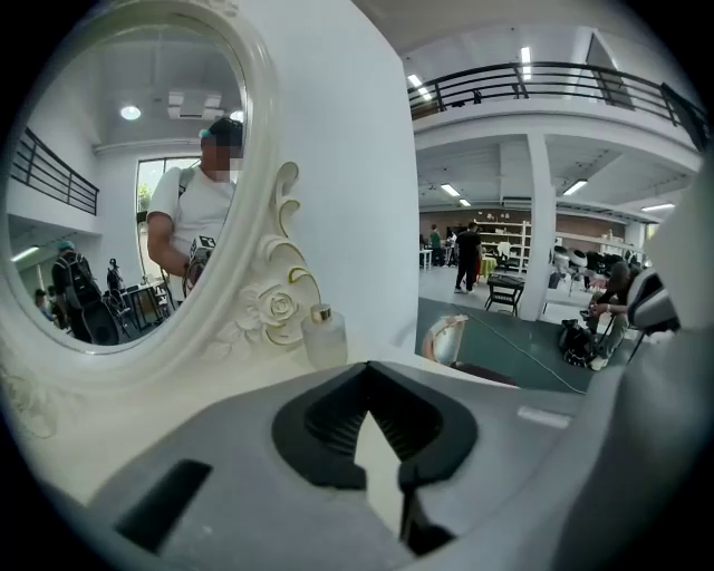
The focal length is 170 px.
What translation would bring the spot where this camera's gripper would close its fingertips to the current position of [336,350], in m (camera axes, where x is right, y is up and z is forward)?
(-0.048, -0.056, 0.160)

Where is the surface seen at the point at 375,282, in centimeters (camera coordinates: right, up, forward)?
(4.9, 0.8, 54.0)

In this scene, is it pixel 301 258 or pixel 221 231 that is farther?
pixel 301 258

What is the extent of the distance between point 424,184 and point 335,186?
443.6cm

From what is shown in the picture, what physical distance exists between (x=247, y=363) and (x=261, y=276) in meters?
0.152

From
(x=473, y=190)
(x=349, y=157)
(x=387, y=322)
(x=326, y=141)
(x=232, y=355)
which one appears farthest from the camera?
(x=473, y=190)

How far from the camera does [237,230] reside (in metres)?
0.204

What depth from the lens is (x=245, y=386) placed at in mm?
214

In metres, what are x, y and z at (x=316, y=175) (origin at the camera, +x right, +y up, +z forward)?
(-0.095, 0.238, 0.322)

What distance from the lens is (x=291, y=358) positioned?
28.4cm

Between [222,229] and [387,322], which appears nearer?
[222,229]

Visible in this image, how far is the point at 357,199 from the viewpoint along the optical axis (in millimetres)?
427

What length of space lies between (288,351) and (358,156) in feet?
1.687

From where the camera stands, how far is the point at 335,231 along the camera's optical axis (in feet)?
1.277

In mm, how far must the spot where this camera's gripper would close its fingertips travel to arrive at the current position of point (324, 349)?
173

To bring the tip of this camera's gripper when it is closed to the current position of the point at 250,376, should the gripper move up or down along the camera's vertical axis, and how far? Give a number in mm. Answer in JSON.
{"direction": "down", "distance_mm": 100}

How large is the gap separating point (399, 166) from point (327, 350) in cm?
67.2

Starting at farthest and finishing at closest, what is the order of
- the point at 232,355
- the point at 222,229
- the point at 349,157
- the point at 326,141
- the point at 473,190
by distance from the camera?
the point at 473,190, the point at 349,157, the point at 326,141, the point at 232,355, the point at 222,229

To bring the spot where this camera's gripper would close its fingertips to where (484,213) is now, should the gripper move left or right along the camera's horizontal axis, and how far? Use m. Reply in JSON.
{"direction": "right", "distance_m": 3.593}

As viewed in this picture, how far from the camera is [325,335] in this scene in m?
0.254

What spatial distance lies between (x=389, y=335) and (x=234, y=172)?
675mm

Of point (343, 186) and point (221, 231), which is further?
point (343, 186)

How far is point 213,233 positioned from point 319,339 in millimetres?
230

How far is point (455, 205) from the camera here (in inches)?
161.92

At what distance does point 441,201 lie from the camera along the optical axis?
401.9 cm

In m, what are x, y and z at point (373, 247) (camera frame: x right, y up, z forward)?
(0.040, 0.117, 0.506)

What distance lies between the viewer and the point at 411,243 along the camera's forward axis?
2.274ft
